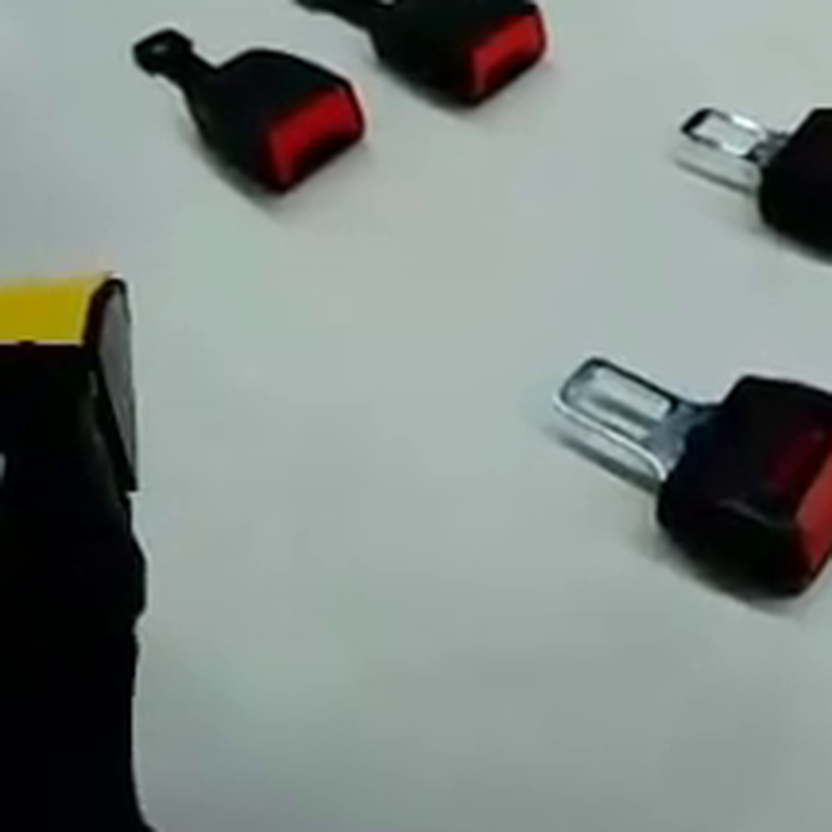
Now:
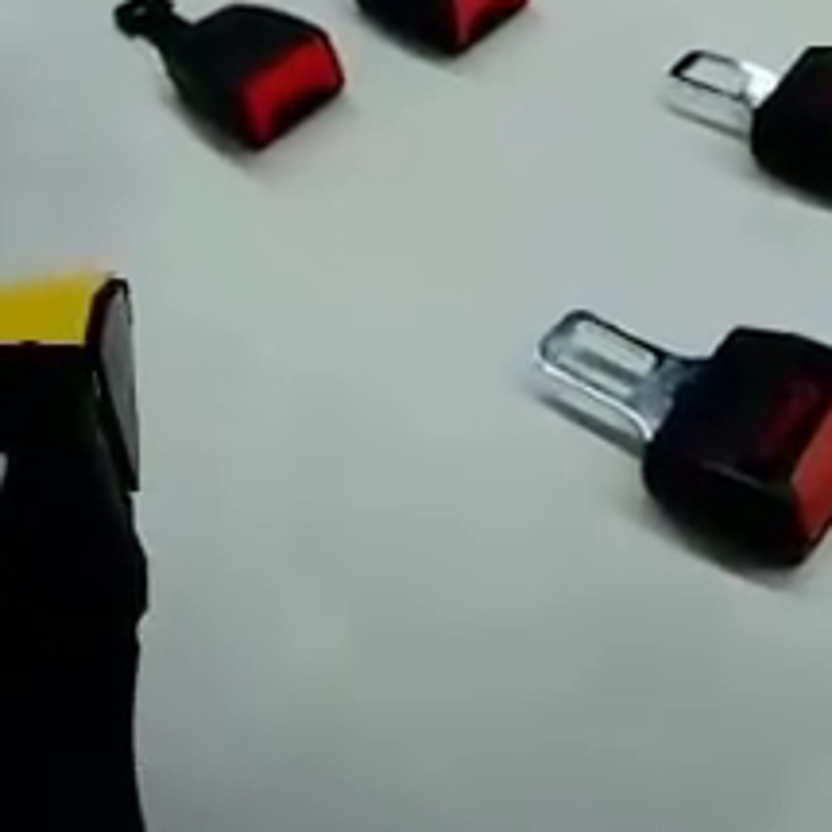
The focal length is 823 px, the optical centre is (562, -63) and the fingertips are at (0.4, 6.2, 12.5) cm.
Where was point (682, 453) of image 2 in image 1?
[695, 491]
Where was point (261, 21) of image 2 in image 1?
[283, 67]
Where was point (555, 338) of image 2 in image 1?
[574, 384]
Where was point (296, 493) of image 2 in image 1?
[315, 524]
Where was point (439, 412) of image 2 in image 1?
[458, 450]
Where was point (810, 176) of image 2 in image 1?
[814, 232]
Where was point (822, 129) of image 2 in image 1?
[826, 188]
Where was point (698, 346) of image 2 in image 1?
[709, 392]
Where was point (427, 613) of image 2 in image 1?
[447, 637]
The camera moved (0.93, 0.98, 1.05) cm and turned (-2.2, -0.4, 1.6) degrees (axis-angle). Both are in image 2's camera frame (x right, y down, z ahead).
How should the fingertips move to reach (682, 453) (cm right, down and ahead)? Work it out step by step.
Match in image 1: (695, 491)
Lens distortion: too large to triangulate
Estimated depth ≈ 15.2 cm
Right of the camera ≈ 2.6 cm
Down from the camera ≈ 11.2 cm
From the fingertips = (right, down, depth) − fingertips = (2.6, 11.2, 15.2) − (0.4, 6.2, 12.5) = (2.2, 5.0, 2.7) cm
Between the fingers? no
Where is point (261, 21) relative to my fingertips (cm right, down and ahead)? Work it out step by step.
Match in image 1: (283, 67)
Lens distortion: small
With the camera's turn undone = (283, 67) rotated by (2.2, 0.4, -1.6) degrees = (294, 42)
Disparity in x = 294 − 261 = 33 px
Pixels from centre = 294 − 562 = -268 px
Depth = (focal length × move right − pixels from centre × move ahead) ÷ disparity = (823 × 0.93 − (-268) × 1.05) ÷ 33 = (765.39 − (-281.4)) ÷ 33 = 1046.79 ÷ 33 = 31.7 cm
Right of the camera ≈ -12.3 cm
Down from the camera ≈ 3.4 cm
From the fingertips = (right, down, depth) − fingertips = (-12.3, 3.4, 31.7) − (0.4, 6.2, 12.5) = (-12.7, -2.8, 19.2) cm
Between the fingers? no
